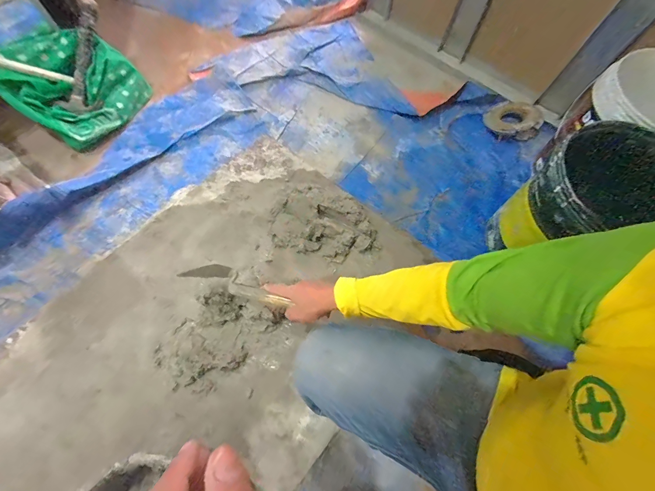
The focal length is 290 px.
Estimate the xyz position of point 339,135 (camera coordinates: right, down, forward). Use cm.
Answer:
(4.0, -36.8, 98.6)

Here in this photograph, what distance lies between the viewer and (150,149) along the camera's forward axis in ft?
3.113

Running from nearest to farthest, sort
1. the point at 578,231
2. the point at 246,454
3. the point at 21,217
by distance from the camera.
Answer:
the point at 578,231 → the point at 246,454 → the point at 21,217

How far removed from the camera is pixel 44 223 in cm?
81.9

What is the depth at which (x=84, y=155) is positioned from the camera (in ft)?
3.192

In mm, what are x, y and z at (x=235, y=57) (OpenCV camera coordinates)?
(-365, -748, 1169)

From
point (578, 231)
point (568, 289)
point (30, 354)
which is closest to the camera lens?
point (568, 289)

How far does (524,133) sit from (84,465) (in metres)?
1.462

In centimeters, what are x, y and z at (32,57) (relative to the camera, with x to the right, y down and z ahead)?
(-88.1, -56.3, 87.9)

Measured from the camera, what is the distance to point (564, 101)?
107.3cm

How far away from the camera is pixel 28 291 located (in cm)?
76.5

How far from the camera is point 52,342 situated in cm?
71.8

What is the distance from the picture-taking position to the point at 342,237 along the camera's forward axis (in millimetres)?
797

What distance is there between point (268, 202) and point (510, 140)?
81.3cm

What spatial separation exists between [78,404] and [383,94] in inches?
48.64

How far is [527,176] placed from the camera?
37.36 inches

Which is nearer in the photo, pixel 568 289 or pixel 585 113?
pixel 568 289

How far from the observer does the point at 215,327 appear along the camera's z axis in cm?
72.5

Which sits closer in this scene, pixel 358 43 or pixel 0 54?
pixel 0 54

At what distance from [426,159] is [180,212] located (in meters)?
0.789

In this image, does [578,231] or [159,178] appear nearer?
[578,231]

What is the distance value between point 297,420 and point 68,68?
120.7 cm

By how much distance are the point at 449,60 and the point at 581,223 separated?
825mm
